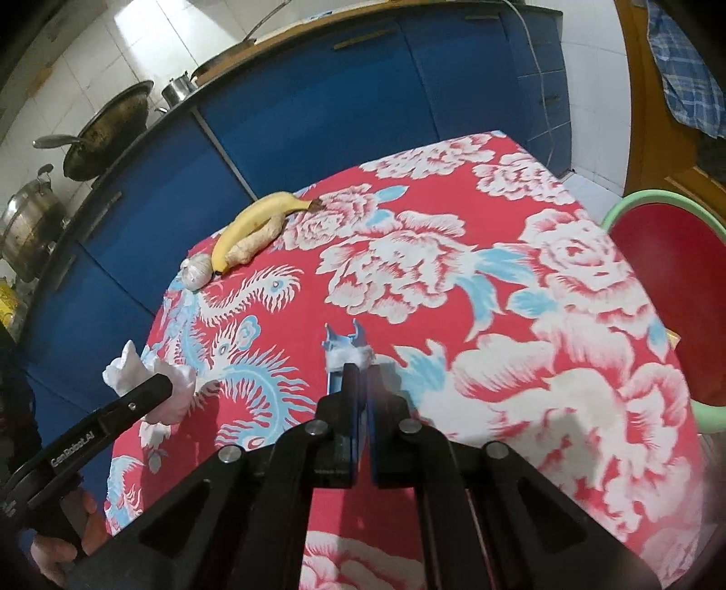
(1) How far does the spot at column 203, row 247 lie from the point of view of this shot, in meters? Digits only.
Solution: 0.435
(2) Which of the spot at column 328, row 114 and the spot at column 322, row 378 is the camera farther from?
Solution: spot at column 328, row 114
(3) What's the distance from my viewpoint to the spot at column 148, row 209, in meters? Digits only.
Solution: 0.423
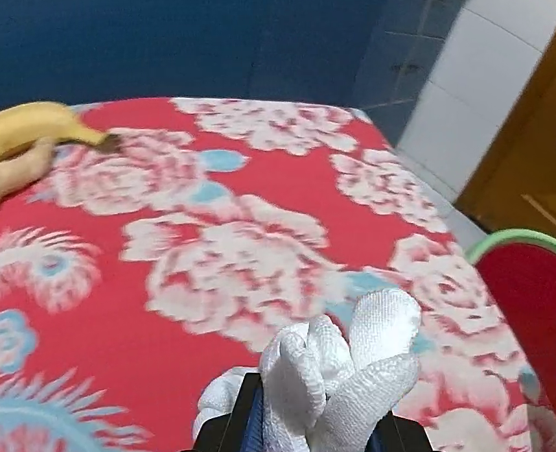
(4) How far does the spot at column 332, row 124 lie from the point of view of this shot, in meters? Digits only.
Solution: 0.401
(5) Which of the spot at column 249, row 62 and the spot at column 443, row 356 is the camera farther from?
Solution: spot at column 249, row 62
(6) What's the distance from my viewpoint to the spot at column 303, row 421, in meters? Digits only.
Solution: 0.092
